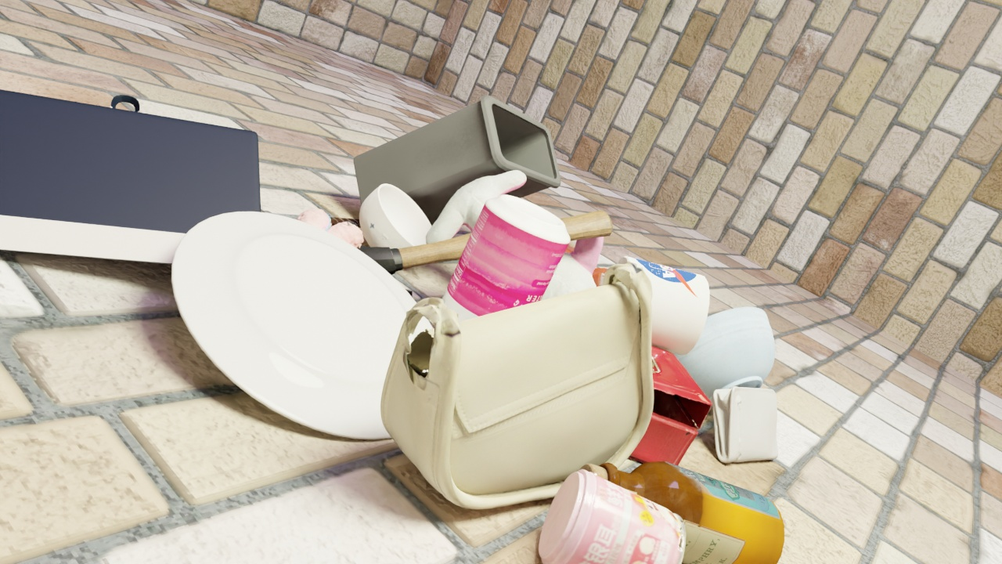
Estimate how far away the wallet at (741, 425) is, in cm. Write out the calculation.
Edges: (745, 387), (745, 462)
True size across the line of sight: about 8.4 cm
Apparent size = 462 - 387 = 75 px
Focal length: about 720 px
Depth = focal length * true size / apparent size = 720 * 8.4 / 75 = 80.6 cm
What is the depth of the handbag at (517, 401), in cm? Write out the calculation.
Edges: (382, 388), (653, 386)
True size across the line of sight: about 20.2 cm
Apparent size = sqrt((653 - 382)^2 + (388 - 386)^2) = 271 px
Depth = focal length * true size / apparent size = 720 * 20.2 / 271 = 53.7 cm
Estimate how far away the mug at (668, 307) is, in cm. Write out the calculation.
Edges: (667, 265), (667, 351)
True size across the line of sight: about 9.6 cm
Apparent size = 351 - 265 = 86 px
Depth = focal length * true size / apparent size = 720 * 9.6 / 86 = 80.4 cm
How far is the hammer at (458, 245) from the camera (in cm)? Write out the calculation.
Edges: (371, 258), (611, 223)
True size across the line of sight: about 26.7 cm
Apparent size = sqrt((611 - 371)^2 + (258 - 223)^2) = 243 px
Depth = focal length * true size / apparent size = 720 * 26.7 / 243 = 79.1 cm
